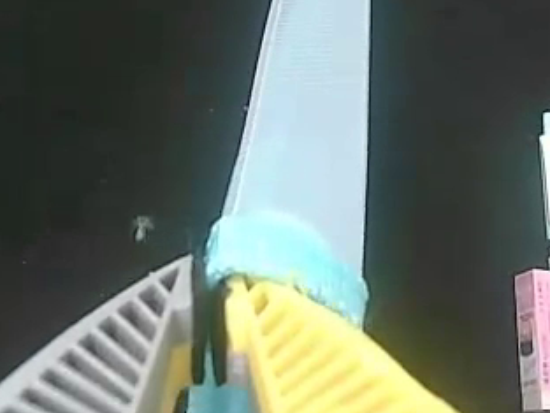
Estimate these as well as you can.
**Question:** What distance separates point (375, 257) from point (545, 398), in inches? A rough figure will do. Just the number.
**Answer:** 3

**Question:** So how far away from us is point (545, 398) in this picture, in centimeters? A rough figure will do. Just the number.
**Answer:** 32

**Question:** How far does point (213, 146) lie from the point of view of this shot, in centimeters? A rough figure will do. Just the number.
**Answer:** 35

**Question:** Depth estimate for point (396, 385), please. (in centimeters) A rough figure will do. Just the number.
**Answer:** 10

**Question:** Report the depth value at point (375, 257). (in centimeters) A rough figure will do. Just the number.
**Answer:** 35

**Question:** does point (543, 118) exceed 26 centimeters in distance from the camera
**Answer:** Yes.

